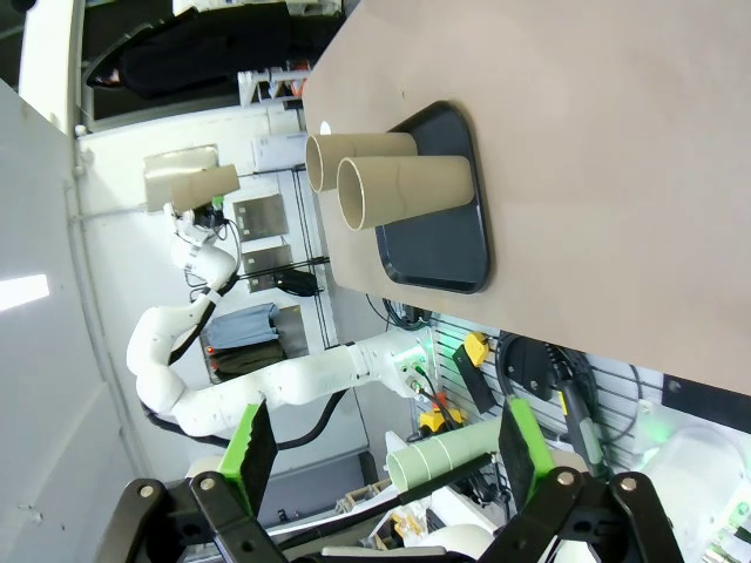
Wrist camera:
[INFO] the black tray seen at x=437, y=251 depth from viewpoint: 65 cm.
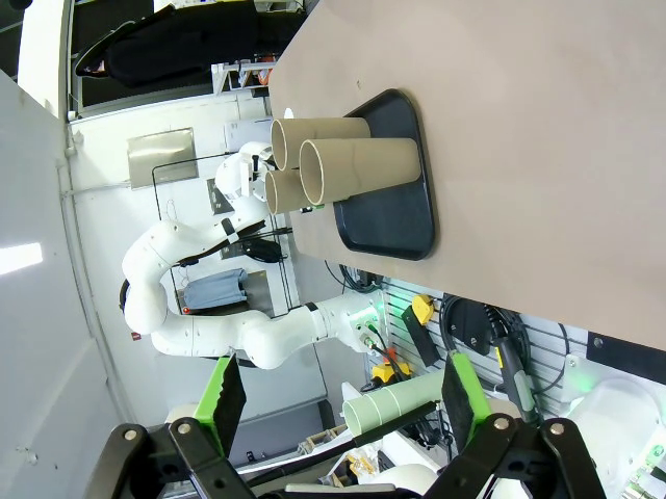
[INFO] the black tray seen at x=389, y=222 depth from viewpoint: 64 cm.
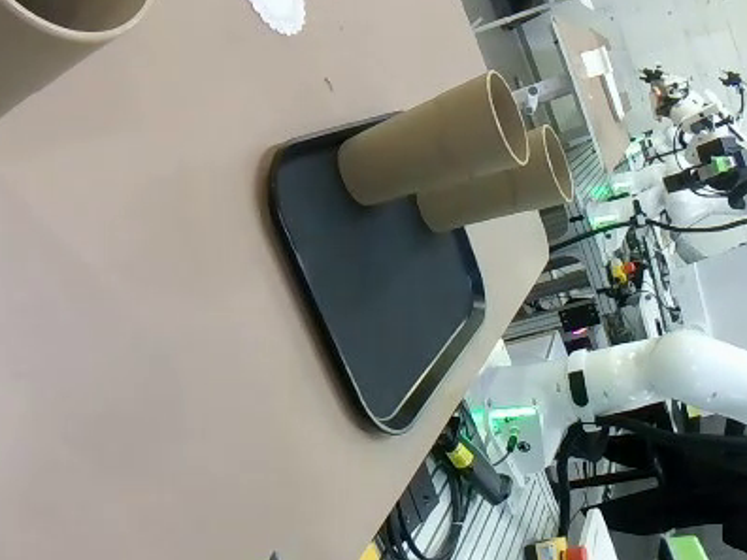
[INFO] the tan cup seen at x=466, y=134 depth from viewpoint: 54 cm.
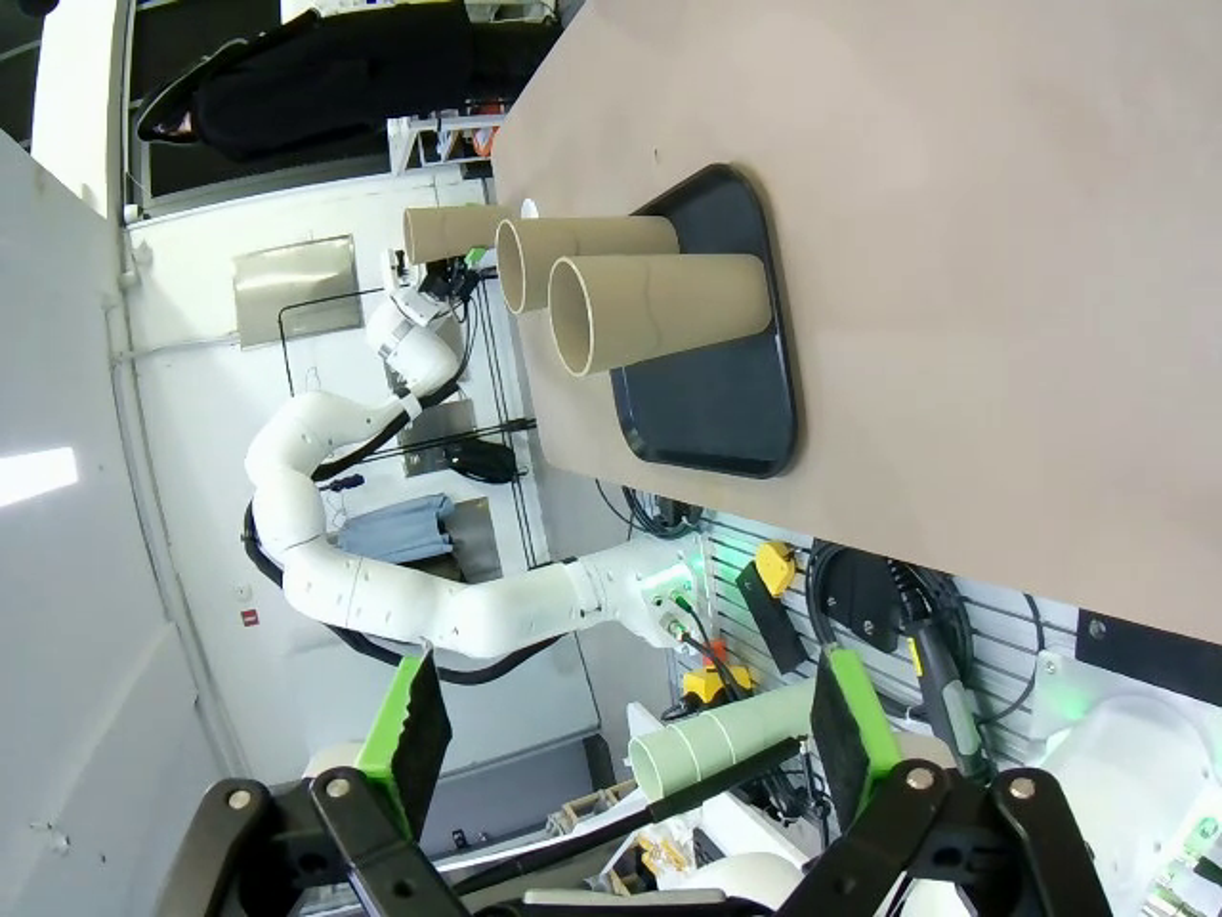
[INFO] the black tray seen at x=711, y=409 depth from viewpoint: 65 cm.
